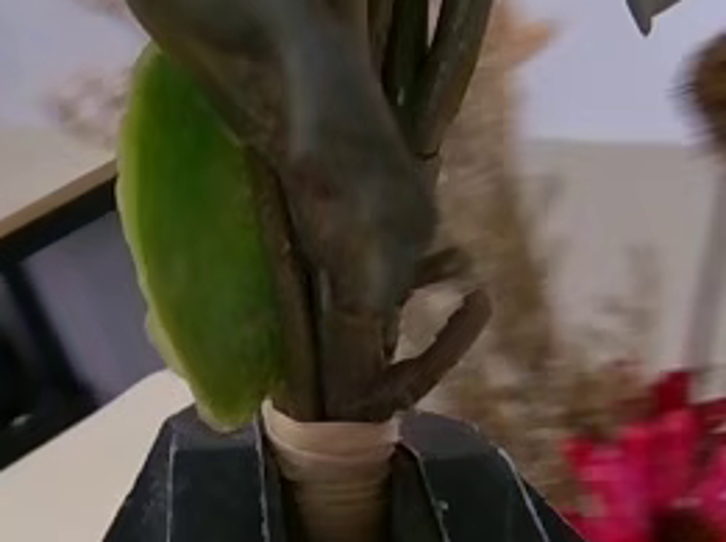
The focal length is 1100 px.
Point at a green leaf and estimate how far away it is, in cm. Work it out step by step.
Pixel: (190, 218)
Edges: (152, 48), (236, 425)
Apparent size = sqrt((236 - 152)^2 + (425 - 48)^2) = 386 px
True size: about 2.7 cm
Depth = focal length * true size / apparent size = 1100 * 2.7 / 386 = 7.7 cm
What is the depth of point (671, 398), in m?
0.204
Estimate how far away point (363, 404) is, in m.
0.079
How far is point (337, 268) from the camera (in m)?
0.073
